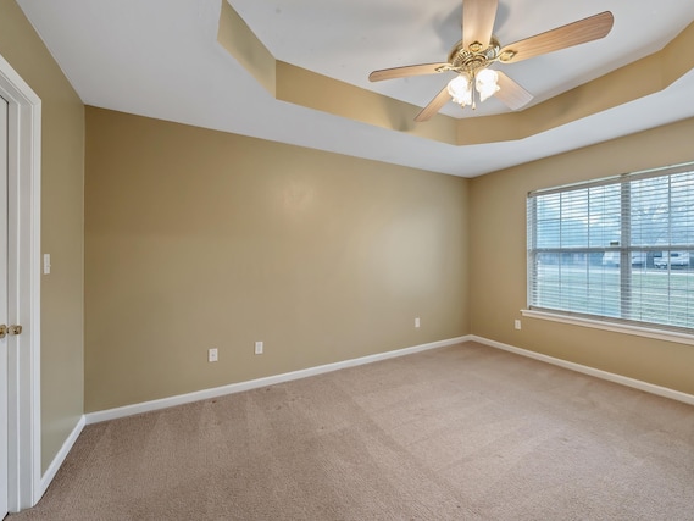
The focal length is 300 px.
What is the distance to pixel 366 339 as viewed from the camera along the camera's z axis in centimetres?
354

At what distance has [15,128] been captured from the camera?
149 cm

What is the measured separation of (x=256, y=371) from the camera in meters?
2.91

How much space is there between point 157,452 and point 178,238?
158 cm

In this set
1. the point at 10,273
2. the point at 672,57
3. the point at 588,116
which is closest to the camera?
the point at 10,273

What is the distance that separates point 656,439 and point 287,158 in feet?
12.1

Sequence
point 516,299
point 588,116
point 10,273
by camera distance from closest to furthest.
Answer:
point 10,273
point 588,116
point 516,299

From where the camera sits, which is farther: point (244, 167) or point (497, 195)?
point (497, 195)

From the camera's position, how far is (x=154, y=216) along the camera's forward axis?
98.4 inches

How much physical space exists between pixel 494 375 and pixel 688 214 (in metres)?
2.22

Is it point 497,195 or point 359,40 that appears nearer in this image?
point 359,40

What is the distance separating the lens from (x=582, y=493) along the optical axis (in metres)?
1.58

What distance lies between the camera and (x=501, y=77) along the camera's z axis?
5.75 ft

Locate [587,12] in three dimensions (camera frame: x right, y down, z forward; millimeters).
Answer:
(1373, -1412, 1664)

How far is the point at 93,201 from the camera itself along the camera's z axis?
232cm

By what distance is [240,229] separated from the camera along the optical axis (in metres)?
2.82

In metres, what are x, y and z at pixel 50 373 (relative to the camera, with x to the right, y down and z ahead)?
(-1.72, 0.66, 1.78)

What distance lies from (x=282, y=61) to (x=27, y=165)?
1.60 m

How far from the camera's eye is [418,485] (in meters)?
1.67

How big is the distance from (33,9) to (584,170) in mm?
4371

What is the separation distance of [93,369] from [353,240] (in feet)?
8.29

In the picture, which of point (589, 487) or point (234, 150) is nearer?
point (589, 487)

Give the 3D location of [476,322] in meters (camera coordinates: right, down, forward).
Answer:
(1.91, 0.92, 4.34)
